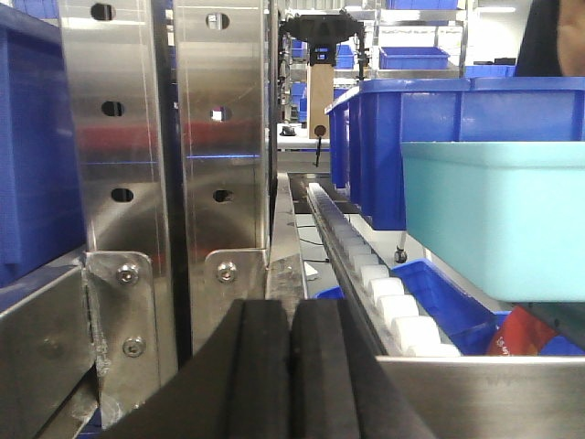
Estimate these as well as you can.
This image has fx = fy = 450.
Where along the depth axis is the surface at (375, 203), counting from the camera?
Roughly 53.0 cm.
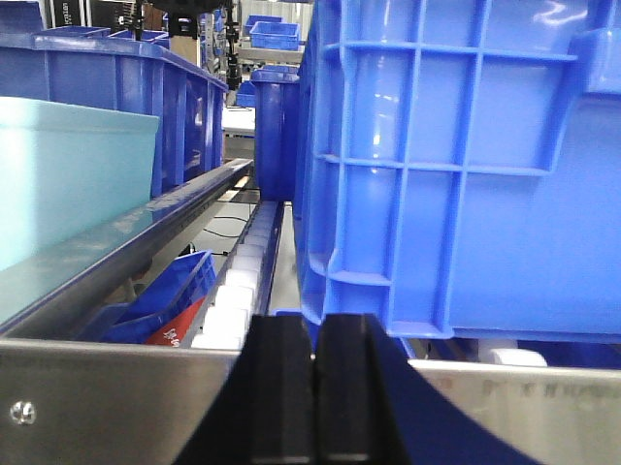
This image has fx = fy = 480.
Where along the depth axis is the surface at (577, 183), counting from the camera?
Roughly 23.7 cm.
